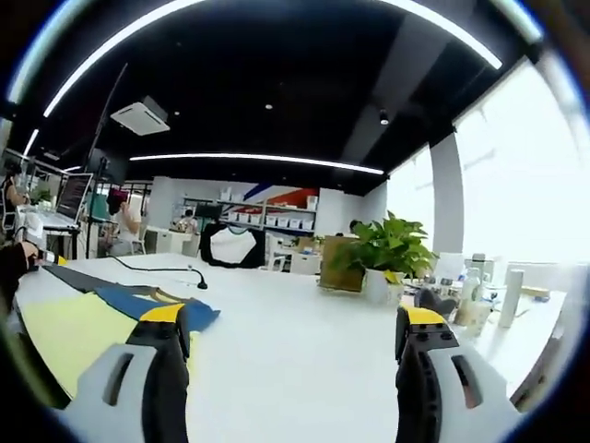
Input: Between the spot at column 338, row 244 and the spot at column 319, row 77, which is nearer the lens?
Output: spot at column 338, row 244
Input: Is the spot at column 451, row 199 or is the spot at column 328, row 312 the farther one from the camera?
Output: spot at column 451, row 199
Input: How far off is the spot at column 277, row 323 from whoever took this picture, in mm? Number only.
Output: 434
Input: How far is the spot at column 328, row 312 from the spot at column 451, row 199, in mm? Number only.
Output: 2416
